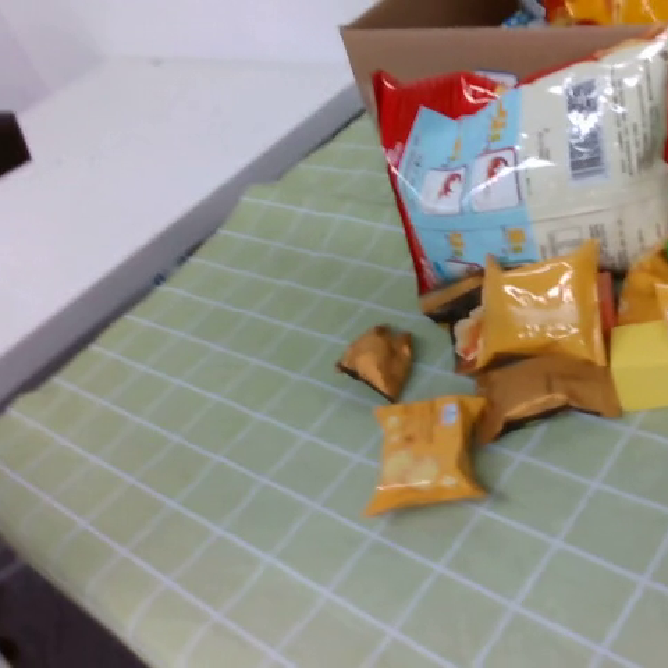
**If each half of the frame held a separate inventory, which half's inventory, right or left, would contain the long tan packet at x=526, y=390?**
Right

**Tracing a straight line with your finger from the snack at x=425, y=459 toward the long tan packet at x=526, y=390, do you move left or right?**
Right

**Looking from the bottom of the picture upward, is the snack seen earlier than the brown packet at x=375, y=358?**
Yes

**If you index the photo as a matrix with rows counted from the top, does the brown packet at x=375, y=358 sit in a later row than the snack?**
No

